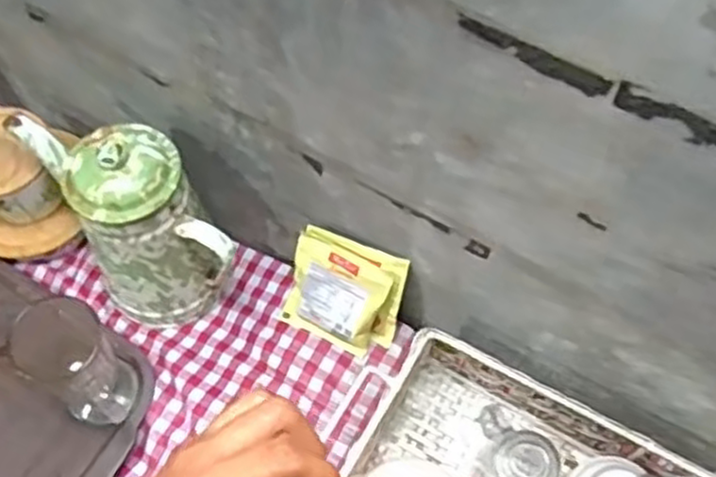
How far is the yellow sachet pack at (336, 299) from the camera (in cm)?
68.5
